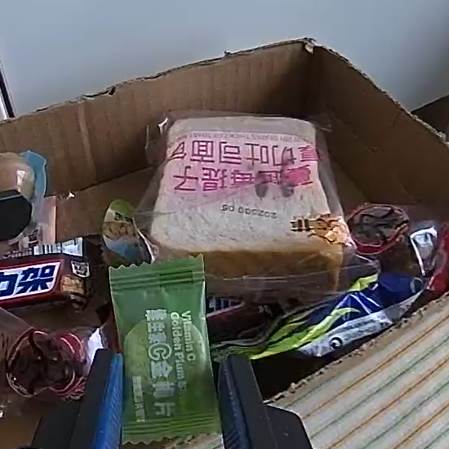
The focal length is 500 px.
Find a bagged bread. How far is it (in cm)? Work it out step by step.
Location: (242, 193)
Edges: (141, 206), (339, 206)
Apparent span = 339 - 141 = 198 px
Physical span ~ 8.5 cm
Distance from the camera = focal length * physical span / apparent span = 500 * 8.5 / 198 = 21.5 cm
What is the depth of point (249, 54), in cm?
26.6
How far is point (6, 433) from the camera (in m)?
0.20
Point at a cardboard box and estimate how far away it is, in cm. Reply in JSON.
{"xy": [387, 156], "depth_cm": 25.5}
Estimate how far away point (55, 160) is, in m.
0.26
